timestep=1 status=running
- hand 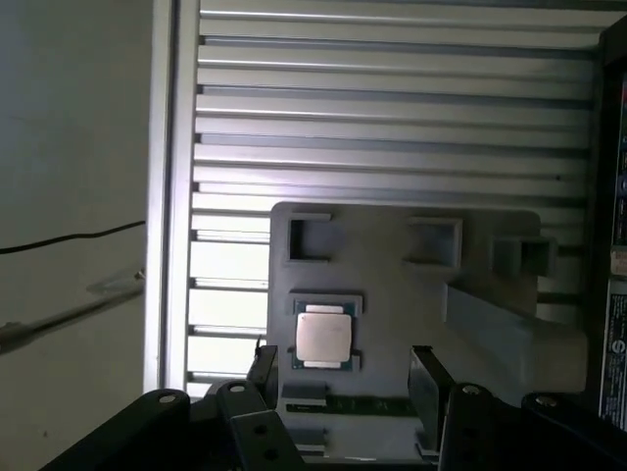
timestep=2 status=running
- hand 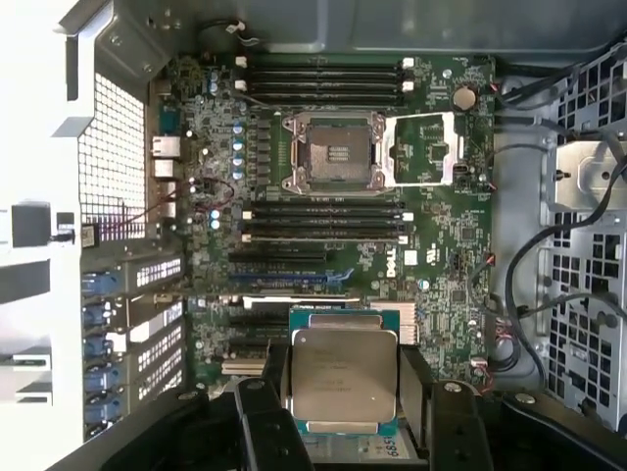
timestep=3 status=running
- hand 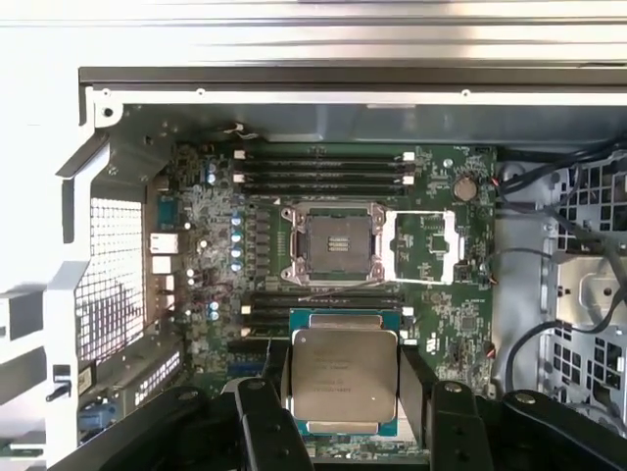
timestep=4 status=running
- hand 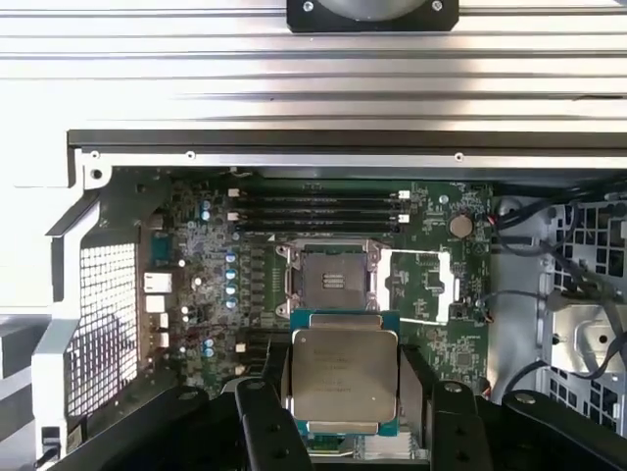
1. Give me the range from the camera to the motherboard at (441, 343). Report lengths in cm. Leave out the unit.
35.6
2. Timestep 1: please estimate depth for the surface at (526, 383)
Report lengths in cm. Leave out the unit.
17.7
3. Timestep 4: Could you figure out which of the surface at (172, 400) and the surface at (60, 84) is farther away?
surface at (60, 84)
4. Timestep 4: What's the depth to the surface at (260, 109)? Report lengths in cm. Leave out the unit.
19.6
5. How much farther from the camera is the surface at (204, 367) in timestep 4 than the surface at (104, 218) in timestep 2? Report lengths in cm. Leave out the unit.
9.9
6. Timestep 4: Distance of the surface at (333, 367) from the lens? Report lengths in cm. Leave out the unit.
15.9
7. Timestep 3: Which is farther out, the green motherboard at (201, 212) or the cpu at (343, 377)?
green motherboard
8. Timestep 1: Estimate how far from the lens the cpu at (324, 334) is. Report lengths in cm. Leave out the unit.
29.9
